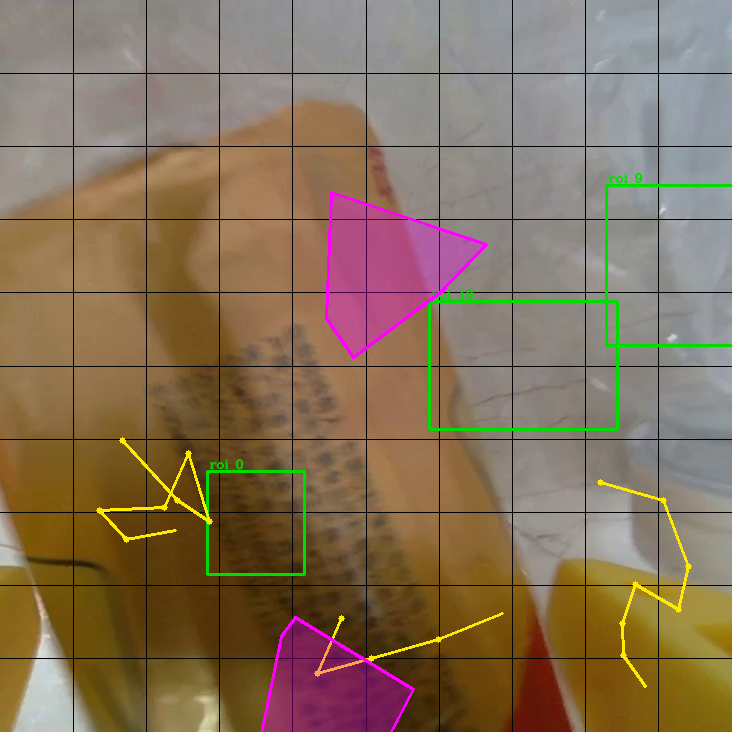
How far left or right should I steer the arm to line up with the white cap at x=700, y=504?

right by 2.6 in

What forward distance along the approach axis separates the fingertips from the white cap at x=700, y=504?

0.3 in

